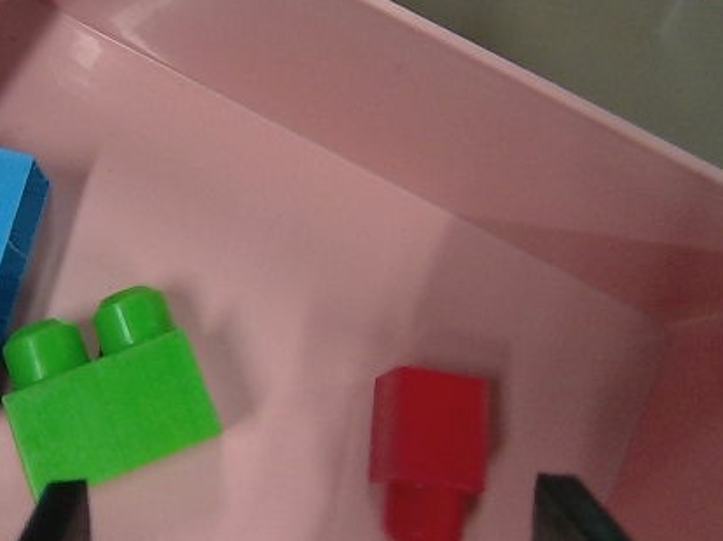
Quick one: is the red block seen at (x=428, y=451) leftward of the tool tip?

Nope.

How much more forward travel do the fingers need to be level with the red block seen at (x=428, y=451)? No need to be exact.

0.12 m more.

